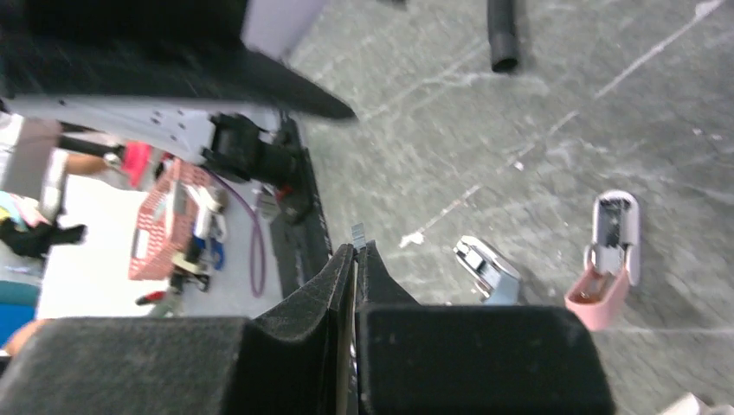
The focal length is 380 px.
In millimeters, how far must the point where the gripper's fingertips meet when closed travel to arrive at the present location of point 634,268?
201

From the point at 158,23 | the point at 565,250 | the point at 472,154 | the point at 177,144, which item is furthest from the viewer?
the point at 177,144

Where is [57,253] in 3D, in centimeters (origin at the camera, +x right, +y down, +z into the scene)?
(-200.5, 30.5, 235.4)

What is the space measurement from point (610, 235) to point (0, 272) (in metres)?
3.317

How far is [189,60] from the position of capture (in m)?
0.148

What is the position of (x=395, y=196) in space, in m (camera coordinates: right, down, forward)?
(0.025, -0.010, 0.437)

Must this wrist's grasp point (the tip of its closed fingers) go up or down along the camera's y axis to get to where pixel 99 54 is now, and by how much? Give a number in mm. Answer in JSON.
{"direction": "up", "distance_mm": 72}

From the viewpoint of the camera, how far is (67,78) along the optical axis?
0.127m

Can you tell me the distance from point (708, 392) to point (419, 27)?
1.467 feet

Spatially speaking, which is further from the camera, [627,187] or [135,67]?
[627,187]

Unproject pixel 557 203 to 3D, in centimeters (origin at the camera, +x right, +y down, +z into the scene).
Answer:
(14.8, -0.2, 30.0)

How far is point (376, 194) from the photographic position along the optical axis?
0.459 m

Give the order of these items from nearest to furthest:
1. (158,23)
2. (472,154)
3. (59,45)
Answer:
(59,45), (158,23), (472,154)

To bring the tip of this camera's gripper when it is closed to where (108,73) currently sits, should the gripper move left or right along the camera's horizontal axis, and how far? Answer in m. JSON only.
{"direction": "left", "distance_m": 0.089}

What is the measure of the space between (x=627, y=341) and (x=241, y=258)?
0.597 m

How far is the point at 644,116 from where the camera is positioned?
270 mm

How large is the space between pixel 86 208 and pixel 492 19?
301.1 centimetres

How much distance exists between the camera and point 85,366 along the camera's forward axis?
3.1 cm

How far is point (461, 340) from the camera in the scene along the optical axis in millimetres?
32

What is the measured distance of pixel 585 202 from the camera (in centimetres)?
28.6

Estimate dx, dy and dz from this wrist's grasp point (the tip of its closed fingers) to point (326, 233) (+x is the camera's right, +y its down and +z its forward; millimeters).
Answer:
(-59, 19, 366)

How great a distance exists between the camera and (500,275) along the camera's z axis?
0.295 meters

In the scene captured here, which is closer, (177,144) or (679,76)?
(679,76)

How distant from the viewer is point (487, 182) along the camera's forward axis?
0.352m

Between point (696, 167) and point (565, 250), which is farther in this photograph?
point (565, 250)

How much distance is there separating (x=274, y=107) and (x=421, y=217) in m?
0.270

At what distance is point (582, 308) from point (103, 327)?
0.750 ft
